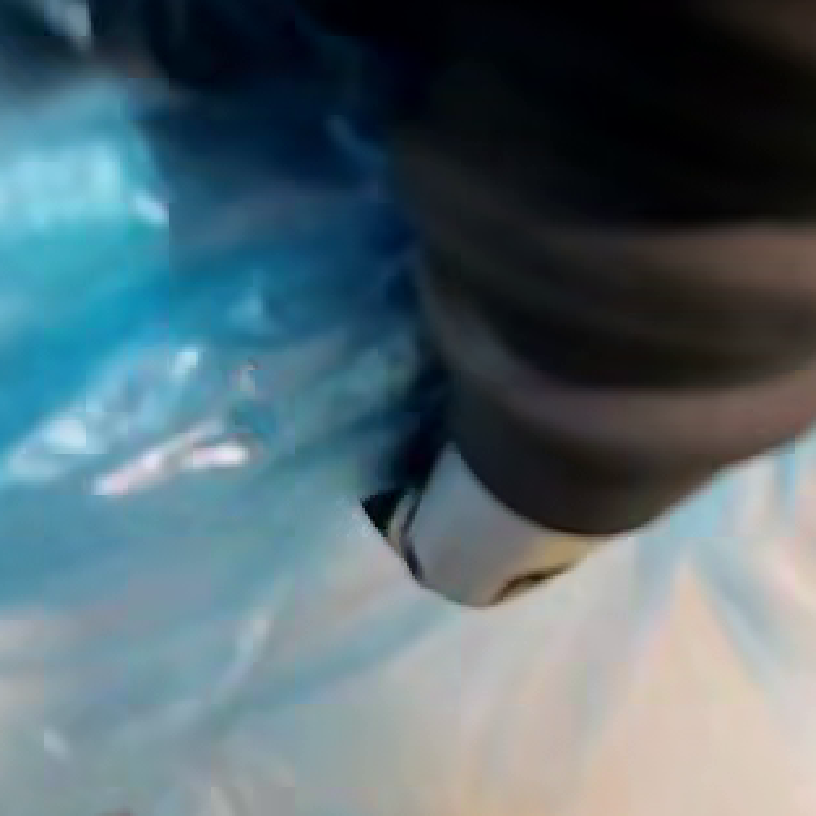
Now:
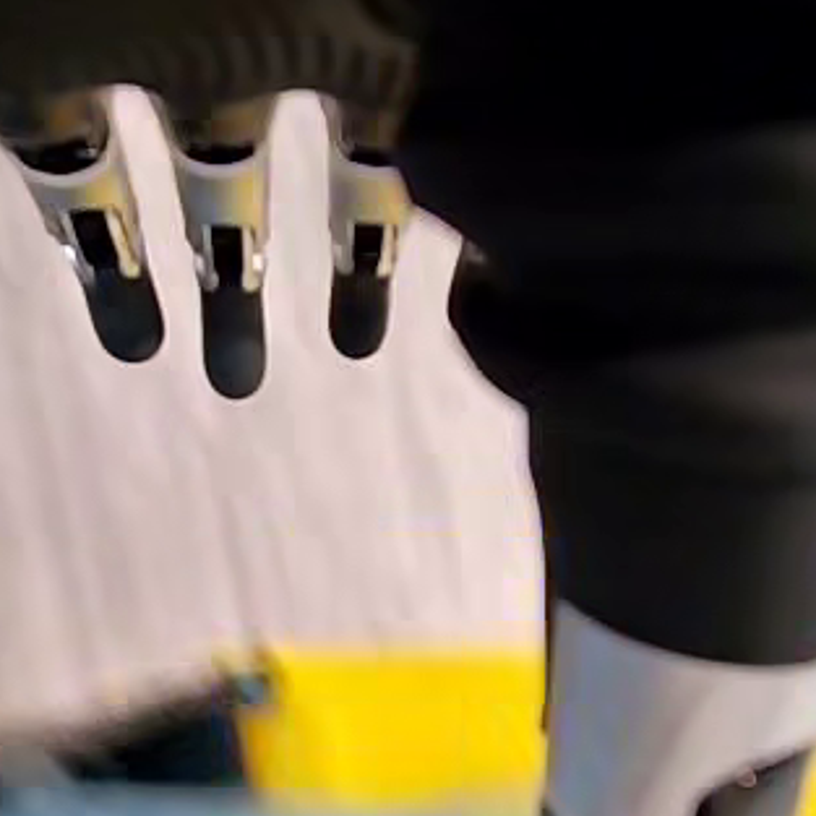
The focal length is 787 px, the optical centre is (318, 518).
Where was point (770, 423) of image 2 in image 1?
on the gripper
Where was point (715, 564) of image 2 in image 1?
on the gripper
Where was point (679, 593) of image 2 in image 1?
on the gripper
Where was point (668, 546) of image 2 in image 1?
on the gripper
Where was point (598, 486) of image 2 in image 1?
on the gripper
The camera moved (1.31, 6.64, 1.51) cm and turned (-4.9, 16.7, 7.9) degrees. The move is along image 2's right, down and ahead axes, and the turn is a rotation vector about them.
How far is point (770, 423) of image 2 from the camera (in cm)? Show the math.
Same point in image 1: it moves with the camera, so can't triangulate
Depth by eye ≈ 5.1 cm
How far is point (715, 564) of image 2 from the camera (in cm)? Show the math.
Same point in image 1: it moves with the camera, so can't triangulate
Depth by eye ≈ 6.3 cm
